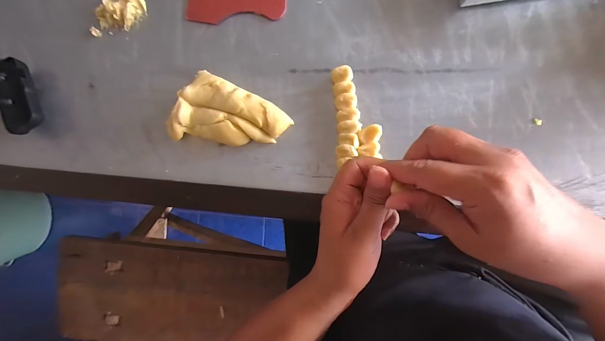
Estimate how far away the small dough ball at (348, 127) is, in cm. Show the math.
Edge pixels: (337, 126), (361, 125)
True size: about 2.9 cm
Apparent size = sqrt((361 - 337)^2 + (126 - 125)^2) = 24 px
Focal length: about 260 px
Distance = focal length * true size / apparent size = 260 * 2.9 / 24 = 31.4 cm
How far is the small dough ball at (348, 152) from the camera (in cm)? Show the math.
Edge pixels: (335, 151), (357, 151)
True size: about 2.6 cm
Apparent size = 357 - 335 = 22 px
Distance = focal length * true size / apparent size = 260 * 2.6 / 22 = 30.7 cm
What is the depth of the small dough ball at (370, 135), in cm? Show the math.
Edge pixels: (359, 133), (382, 133)
True size: about 2.7 cm
Apparent size = 382 - 359 = 23 px
Distance = focal length * true size / apparent size = 260 * 2.7 / 23 = 30.5 cm
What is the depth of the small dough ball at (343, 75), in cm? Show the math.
Edge pixels: (331, 76), (352, 72)
True size: about 2.7 cm
Apparent size = sqrt((352 - 331)^2 + (76 - 72)^2) = 21 px
Distance = focal length * true size / apparent size = 260 * 2.7 / 21 = 33.4 cm
